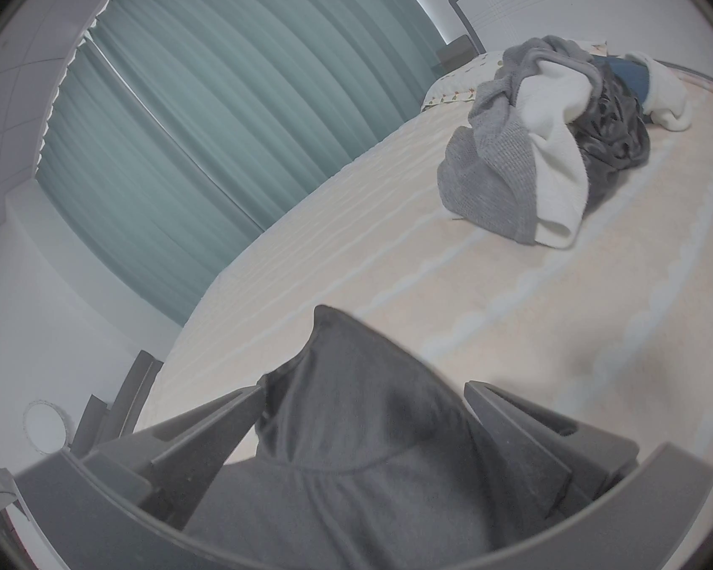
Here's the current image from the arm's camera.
Pick the nearer of pixel (279, 136) and pixel (507, 121). -> Pixel (507, 121).
Pick the nearer of pixel (201, 280) and pixel (294, 319). -> Pixel (294, 319).
Pick the nearer of pixel (424, 380) and pixel (185, 180). -> Pixel (424, 380).
What's the distance between pixel (507, 121) and pixel (201, 280)? [centimeters] -> About 222.1 cm, straight-line.
What's the straight distance from pixel (294, 319) over to pixel (279, 136)? [centimeters] -> It comes to 136.3 cm.
Work out how far pixel (424, 380) is from pixel (272, 311). [centimeters] -> That's roughly 29.7 cm.
Depth estimate for pixel (272, 311), please. [centimeters] -> About 36.1 cm.
